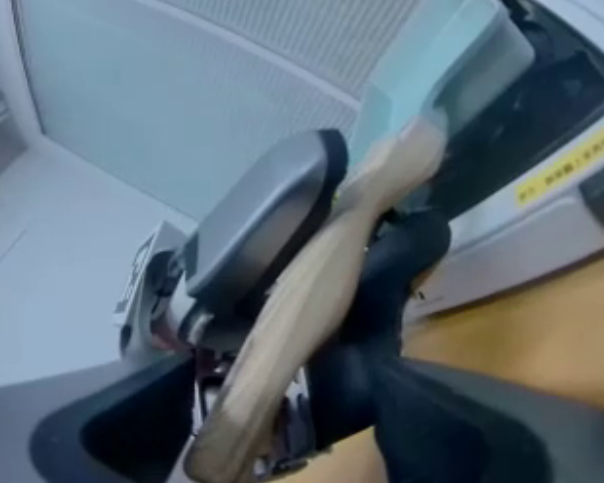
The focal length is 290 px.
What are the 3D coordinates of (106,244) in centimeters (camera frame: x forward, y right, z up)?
(143.8, -108.2, -3.8)

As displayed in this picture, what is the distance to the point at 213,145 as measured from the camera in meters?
1.092

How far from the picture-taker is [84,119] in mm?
1166

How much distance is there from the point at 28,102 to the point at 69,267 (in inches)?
38.55

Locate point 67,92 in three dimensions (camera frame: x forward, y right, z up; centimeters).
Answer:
(104.5, -112.1, 69.2)

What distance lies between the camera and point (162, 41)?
77.6cm

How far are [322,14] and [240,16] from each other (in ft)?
0.780

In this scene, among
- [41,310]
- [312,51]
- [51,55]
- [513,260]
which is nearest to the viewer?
[513,260]

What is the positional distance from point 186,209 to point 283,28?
109.3cm

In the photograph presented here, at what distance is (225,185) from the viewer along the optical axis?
4.158ft

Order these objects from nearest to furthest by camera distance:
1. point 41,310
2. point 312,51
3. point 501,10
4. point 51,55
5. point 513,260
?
point 501,10
point 513,260
point 312,51
point 51,55
point 41,310

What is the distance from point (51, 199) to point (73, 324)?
0.779 metres

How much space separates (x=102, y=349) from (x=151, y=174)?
0.951 metres

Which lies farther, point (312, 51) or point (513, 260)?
point (312, 51)

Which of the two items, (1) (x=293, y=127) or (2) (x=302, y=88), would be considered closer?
(2) (x=302, y=88)

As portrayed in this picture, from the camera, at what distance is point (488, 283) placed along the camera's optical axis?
0.181 metres

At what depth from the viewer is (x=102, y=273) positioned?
139.7 centimetres

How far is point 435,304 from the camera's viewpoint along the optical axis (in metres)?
0.221

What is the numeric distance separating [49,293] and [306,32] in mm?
1758

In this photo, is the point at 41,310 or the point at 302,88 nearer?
the point at 302,88

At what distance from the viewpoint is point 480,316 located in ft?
0.696

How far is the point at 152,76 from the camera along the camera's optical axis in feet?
2.937

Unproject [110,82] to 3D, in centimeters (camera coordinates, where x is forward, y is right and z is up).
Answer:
(95.6, -78.7, 64.1)
